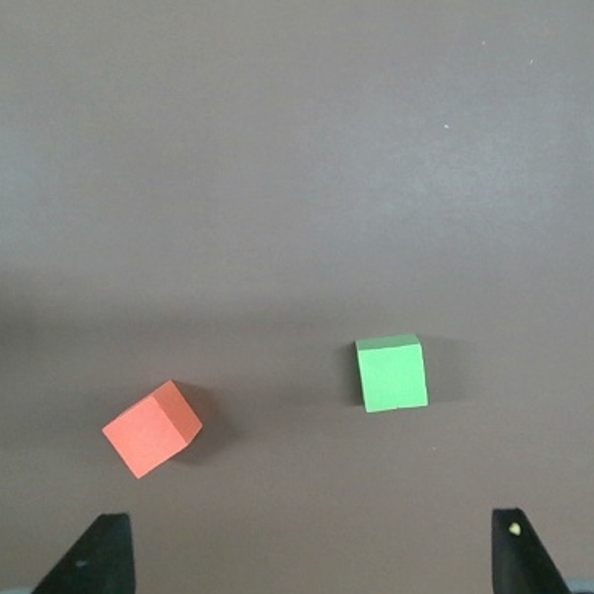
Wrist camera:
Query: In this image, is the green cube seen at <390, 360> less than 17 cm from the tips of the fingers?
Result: No.
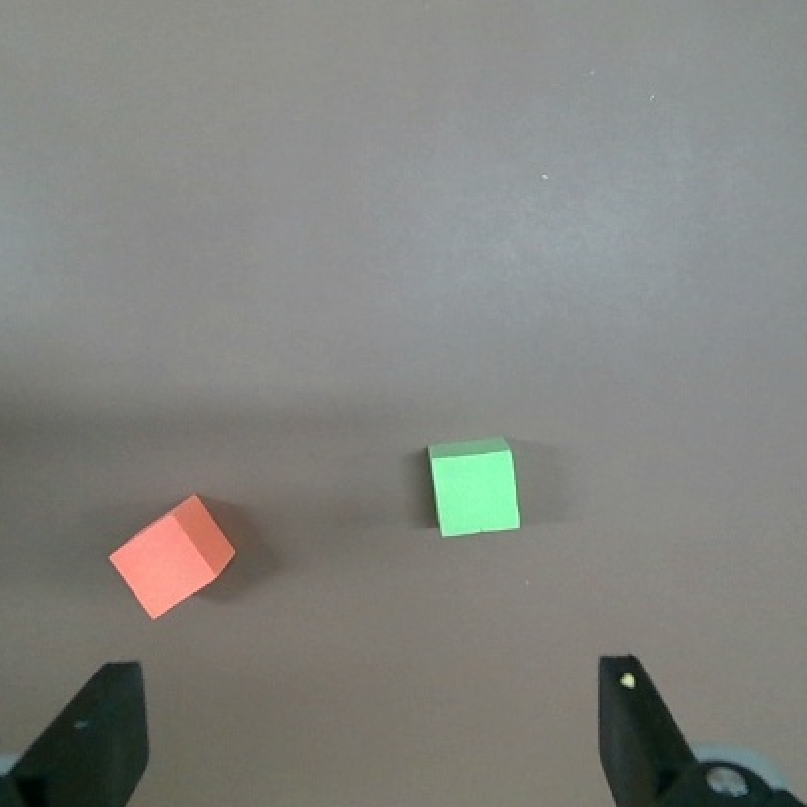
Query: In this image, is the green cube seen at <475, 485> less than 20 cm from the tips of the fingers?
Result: No.
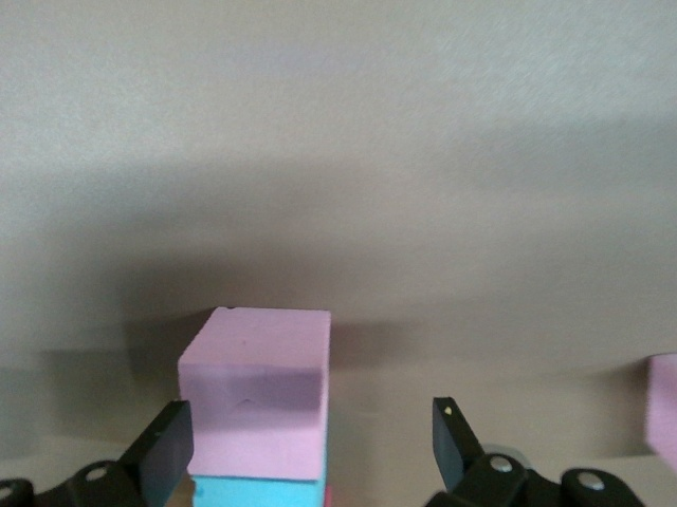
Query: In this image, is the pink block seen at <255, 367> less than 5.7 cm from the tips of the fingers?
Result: Yes.
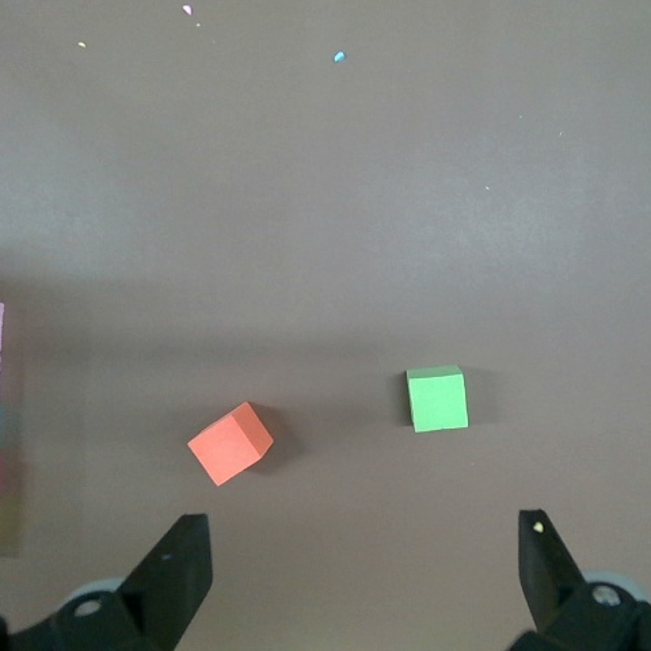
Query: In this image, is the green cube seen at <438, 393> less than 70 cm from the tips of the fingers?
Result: Yes.
